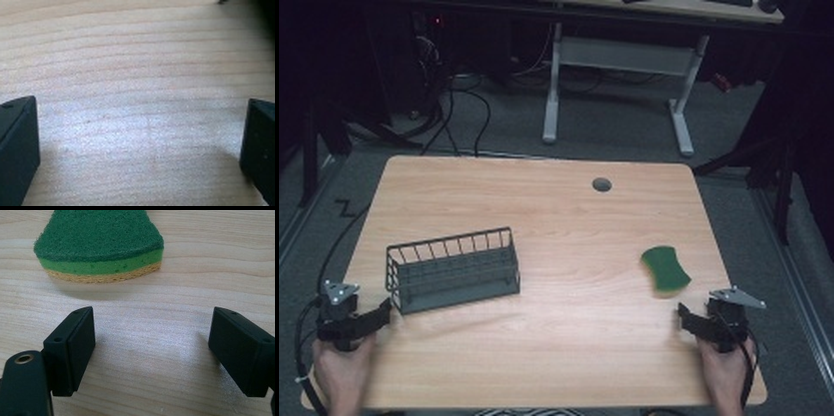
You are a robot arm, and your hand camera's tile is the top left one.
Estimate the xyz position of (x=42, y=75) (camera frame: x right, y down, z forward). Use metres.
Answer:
(-0.037, -0.011, 0.125)

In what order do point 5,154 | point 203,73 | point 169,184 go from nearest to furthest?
point 5,154
point 169,184
point 203,73

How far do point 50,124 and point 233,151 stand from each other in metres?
0.07

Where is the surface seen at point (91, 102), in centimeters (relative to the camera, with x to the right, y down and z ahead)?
(-1.7, 0.0, 12.1)

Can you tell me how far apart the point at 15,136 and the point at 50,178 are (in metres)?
0.04

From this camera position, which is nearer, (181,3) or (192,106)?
(192,106)

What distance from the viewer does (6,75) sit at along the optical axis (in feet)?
0.41

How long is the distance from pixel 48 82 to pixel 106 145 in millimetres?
34

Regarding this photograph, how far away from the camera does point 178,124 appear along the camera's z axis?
0.391 ft

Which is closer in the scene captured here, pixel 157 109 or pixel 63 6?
pixel 157 109

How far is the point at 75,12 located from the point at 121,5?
21mm

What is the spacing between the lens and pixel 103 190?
10.5 cm

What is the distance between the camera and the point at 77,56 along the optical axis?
0.13 m

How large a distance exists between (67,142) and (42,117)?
14mm

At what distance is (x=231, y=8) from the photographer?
0.15 metres

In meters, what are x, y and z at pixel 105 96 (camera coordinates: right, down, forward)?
(-0.012, -0.003, 0.122)

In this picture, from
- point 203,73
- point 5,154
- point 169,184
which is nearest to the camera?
point 5,154

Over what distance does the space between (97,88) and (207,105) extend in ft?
0.14

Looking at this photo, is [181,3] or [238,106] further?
[181,3]

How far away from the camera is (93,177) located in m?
0.11

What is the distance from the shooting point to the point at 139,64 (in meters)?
0.13

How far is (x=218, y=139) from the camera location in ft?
0.39

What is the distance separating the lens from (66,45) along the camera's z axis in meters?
0.13
